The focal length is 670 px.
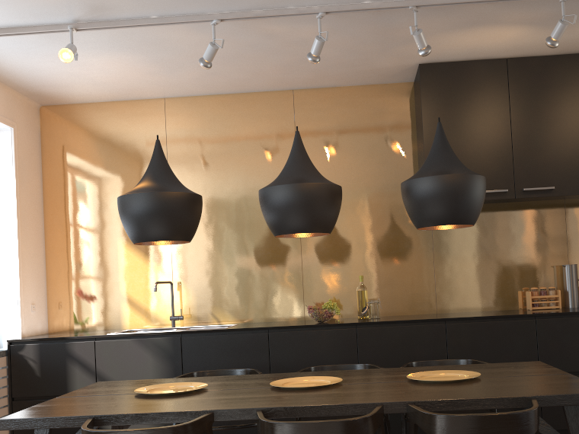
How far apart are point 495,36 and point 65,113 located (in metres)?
3.50

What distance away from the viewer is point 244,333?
4.78m

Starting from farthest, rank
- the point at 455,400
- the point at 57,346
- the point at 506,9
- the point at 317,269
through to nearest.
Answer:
the point at 317,269, the point at 57,346, the point at 506,9, the point at 455,400

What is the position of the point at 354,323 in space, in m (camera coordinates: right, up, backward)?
(0.46, -0.76, -4.71)

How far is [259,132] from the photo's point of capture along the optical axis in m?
5.64

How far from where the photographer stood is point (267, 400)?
2.84 m

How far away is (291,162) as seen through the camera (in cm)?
330

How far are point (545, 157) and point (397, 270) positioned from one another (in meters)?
1.43

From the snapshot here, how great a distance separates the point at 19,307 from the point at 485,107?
382 cm

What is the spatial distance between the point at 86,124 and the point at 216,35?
74.1 inches

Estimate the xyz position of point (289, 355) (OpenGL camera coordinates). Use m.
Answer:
(0.00, -0.99, -4.73)

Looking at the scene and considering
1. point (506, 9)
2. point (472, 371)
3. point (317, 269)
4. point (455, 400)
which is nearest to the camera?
point (455, 400)

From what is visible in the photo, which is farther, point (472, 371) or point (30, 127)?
point (30, 127)

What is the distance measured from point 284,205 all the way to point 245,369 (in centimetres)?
144

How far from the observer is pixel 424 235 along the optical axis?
17.8 feet

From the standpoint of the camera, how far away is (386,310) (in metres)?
5.39

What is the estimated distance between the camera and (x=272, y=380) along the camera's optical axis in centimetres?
348

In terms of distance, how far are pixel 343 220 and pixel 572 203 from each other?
1.84 m

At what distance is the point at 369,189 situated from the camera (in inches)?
217

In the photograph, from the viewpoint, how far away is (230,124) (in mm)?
5671

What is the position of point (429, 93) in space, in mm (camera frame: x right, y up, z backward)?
(1044, 921, -5054)

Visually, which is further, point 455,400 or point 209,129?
point 209,129

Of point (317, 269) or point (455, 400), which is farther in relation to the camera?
point (317, 269)
